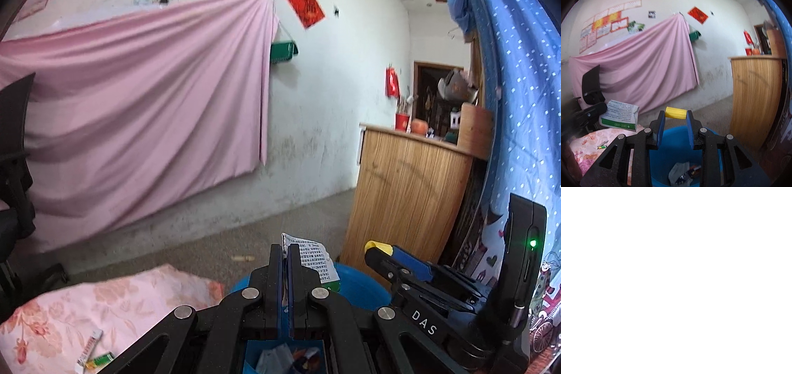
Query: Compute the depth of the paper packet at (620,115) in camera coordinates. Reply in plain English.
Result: Close to 113 millimeters.
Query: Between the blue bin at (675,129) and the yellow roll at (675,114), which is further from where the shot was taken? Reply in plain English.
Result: Looks like the blue bin.
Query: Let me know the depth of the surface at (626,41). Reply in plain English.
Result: 806 millimeters.
